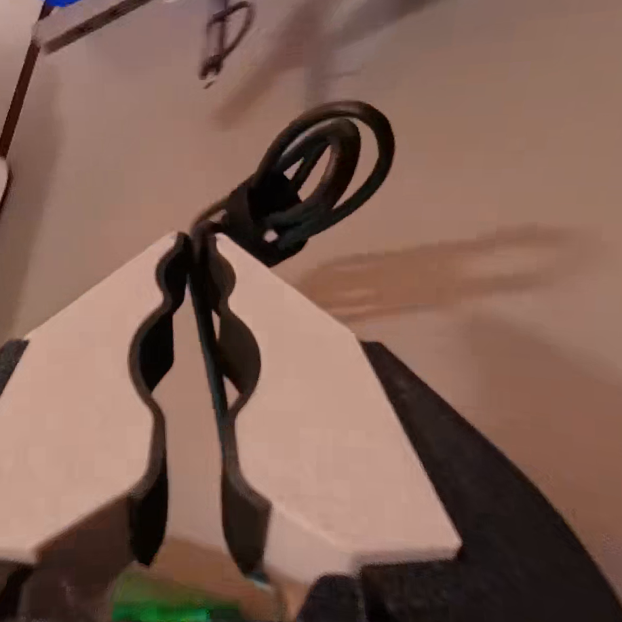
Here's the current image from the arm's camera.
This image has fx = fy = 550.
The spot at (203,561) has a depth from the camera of 0.279 meters.
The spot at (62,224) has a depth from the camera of 0.399 meters.
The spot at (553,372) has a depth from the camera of 0.253 meters.
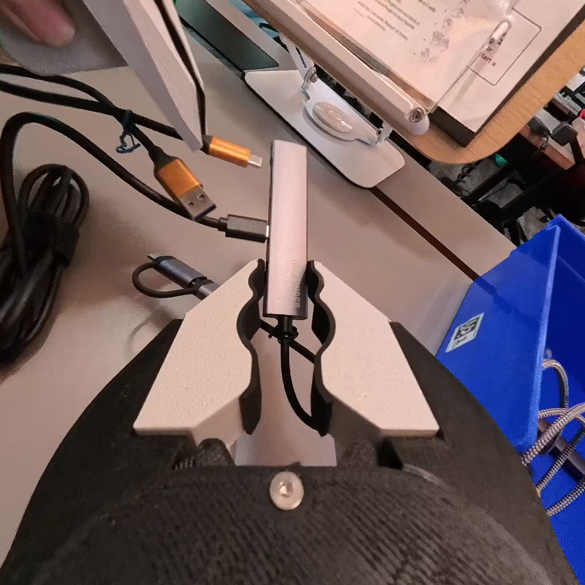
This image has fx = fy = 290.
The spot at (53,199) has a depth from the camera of 0.168 meters.
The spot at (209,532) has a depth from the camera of 0.045 meters.
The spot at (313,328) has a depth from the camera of 0.113 meters.
